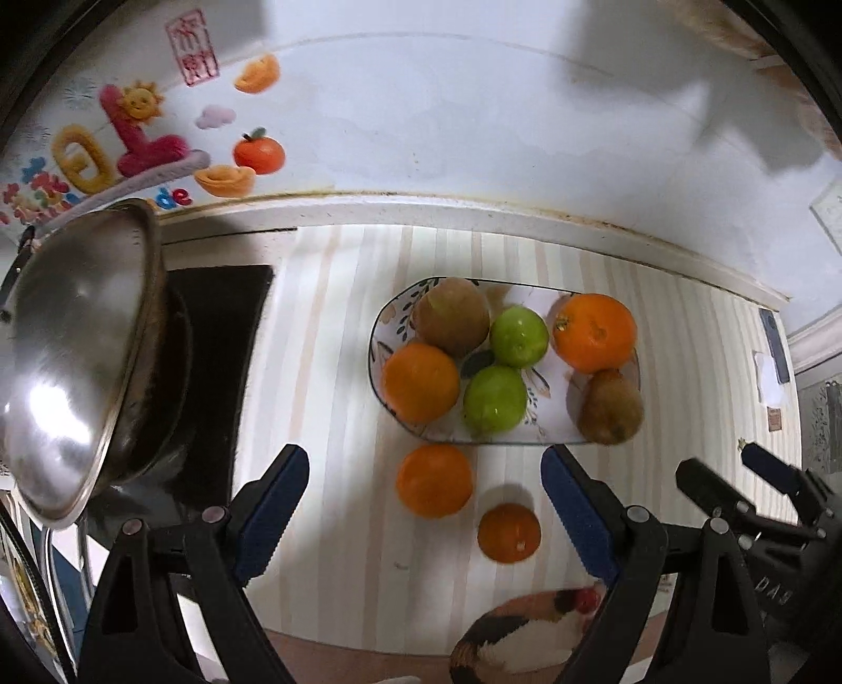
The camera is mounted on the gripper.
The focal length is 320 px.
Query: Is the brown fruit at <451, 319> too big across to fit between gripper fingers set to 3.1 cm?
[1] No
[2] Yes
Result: 2
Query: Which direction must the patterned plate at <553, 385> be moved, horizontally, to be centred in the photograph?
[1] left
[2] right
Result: 1
